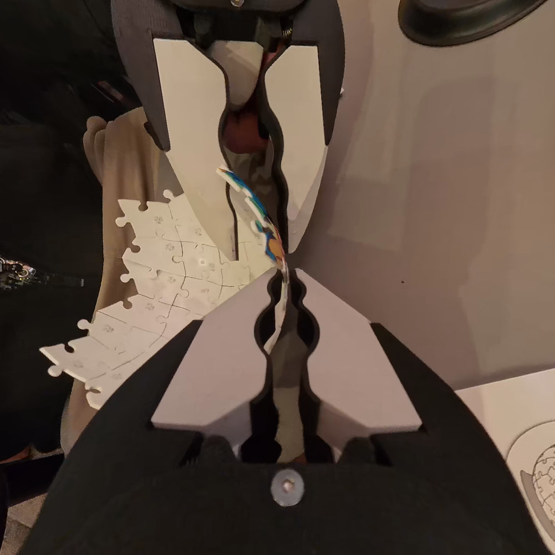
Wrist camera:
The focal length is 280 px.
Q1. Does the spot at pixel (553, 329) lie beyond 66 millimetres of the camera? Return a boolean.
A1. True

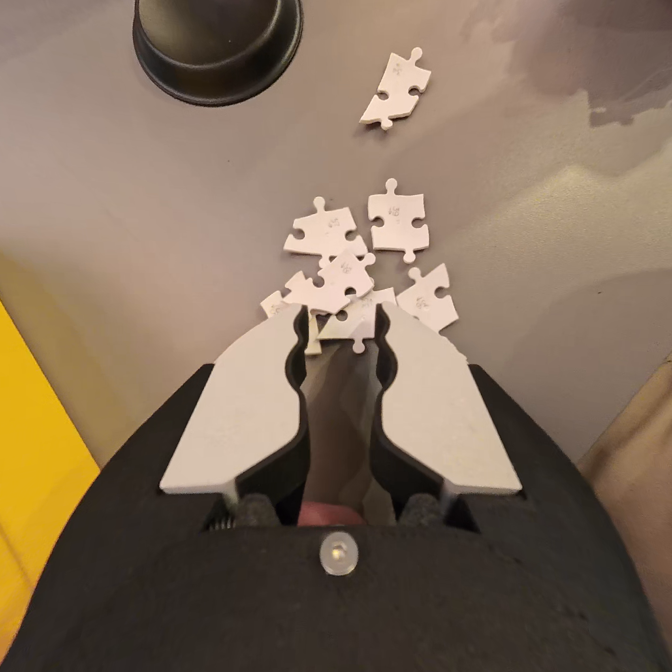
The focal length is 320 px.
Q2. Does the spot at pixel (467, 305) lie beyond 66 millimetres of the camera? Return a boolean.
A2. True

